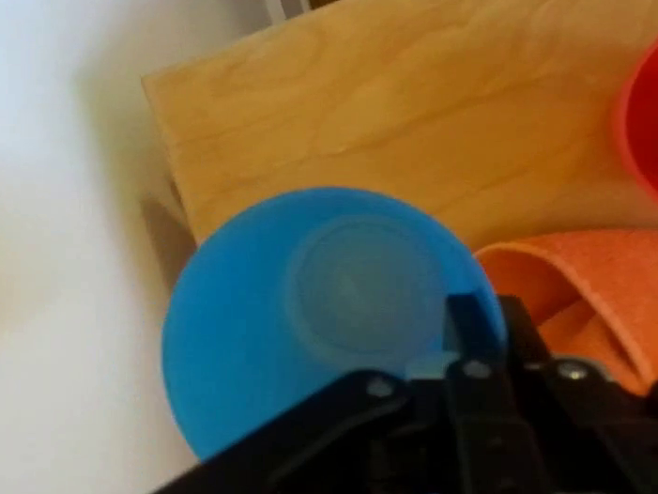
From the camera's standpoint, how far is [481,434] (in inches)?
3.86

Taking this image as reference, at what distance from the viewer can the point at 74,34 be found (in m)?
0.445

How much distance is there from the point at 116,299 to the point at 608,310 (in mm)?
271

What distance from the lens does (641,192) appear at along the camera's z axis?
0.328 m

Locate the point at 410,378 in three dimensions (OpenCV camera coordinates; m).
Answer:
(0.016, 0.025, 0.131)

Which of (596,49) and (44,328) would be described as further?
(44,328)

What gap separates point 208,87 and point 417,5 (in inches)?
4.49

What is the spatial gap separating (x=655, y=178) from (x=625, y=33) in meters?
0.070

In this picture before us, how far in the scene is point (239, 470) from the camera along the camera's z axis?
0.097m

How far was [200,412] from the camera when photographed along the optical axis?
0.576 ft

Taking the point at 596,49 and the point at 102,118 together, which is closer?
the point at 596,49

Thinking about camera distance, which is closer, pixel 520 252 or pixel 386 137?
pixel 520 252

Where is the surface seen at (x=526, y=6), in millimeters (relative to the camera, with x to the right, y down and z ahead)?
(94, -114, 327)

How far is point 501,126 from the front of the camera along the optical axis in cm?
33.7

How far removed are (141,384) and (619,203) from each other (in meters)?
0.283

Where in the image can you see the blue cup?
(248, 323)

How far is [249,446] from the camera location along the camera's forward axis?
0.103 metres

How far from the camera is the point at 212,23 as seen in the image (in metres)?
0.695
